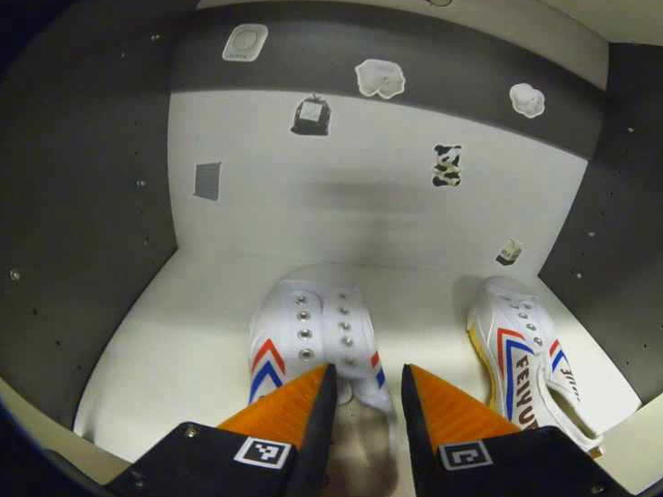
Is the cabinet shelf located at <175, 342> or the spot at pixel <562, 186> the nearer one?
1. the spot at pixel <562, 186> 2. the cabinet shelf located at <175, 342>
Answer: 2. the cabinet shelf located at <175, 342>
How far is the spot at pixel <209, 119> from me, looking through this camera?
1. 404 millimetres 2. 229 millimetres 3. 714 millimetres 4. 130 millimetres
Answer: 2. 229 millimetres
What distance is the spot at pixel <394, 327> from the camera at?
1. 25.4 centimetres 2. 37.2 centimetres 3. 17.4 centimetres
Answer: 1. 25.4 centimetres
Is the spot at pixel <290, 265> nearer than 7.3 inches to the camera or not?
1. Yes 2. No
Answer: 2. No
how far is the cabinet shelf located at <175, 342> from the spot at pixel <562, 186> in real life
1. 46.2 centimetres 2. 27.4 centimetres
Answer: 1. 46.2 centimetres
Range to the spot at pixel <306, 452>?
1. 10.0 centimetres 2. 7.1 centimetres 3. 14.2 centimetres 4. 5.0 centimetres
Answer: 2. 7.1 centimetres
